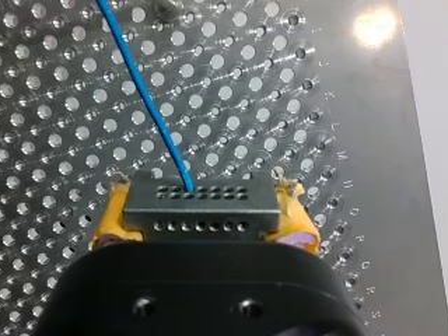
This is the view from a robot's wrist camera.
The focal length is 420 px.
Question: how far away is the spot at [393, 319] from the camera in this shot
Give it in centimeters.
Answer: 33.7 centimeters

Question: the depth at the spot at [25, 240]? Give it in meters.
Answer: 0.303 meters

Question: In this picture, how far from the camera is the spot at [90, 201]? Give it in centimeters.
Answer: 29.9 centimeters

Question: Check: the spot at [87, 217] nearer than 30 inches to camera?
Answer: yep

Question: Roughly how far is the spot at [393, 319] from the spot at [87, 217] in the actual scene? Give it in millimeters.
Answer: 250 millimeters

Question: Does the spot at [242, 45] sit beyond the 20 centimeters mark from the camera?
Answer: yep

